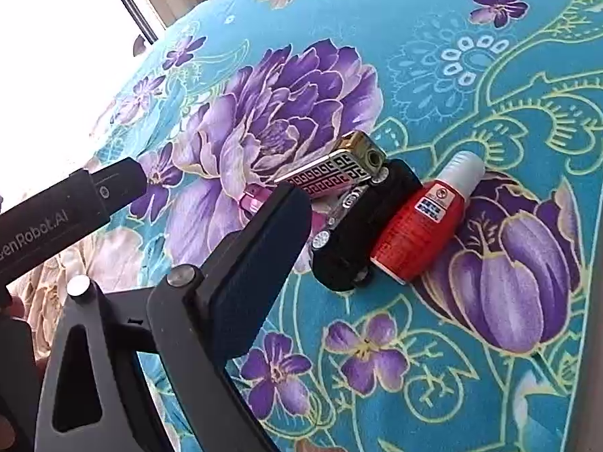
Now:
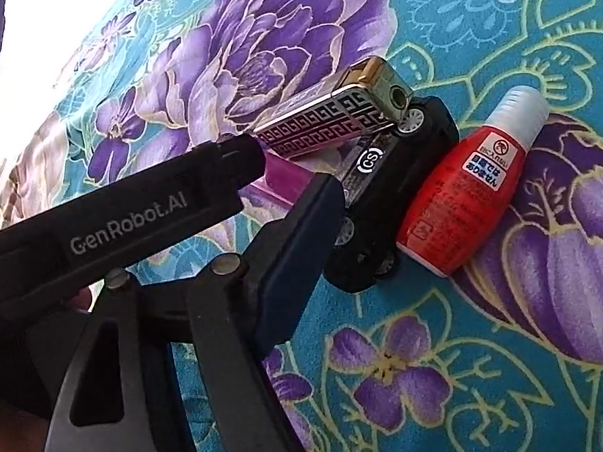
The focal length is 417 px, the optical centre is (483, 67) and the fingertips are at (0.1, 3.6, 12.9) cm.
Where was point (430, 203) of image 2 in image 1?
[392, 231]
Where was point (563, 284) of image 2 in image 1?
[491, 294]
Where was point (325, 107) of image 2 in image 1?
[325, 164]
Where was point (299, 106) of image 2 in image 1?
[307, 164]
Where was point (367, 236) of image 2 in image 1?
[347, 254]
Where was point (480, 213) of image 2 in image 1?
[428, 240]
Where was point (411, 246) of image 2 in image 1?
[381, 261]
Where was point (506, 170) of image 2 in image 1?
[446, 209]
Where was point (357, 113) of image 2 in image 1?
[346, 168]
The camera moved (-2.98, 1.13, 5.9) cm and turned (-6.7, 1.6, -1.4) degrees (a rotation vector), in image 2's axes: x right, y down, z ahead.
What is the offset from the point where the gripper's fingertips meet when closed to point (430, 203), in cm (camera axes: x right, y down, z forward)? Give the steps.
Match in image 1: (392, 231)
Lens distortion: too large to triangulate
Estimated depth ≈ 12.9 cm
Right of the camera ≈ -1.7 cm
Down from the camera ≈ 4.4 cm
Offset = (right, down, depth) − fingertips = (-1.7, 4.4, 12.9) − (0.1, 3.6, 12.9) = (-1.8, 0.8, 0.0) cm
If I closed now, would that point be between the fingertips? yes
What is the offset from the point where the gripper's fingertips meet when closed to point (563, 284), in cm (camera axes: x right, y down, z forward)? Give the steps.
Match in image 1: (491, 294)
Lens distortion: too large to triangulate
Estimated depth ≈ 12.1 cm
Right of the camera ≈ 2.6 cm
Down from the camera ≈ 7.1 cm
Offset = (right, down, depth) − fingertips = (2.6, 7.1, 12.1) − (0.1, 3.6, 12.9) = (2.5, 3.5, -0.8) cm
If I closed now, would that point be between the fingertips? no
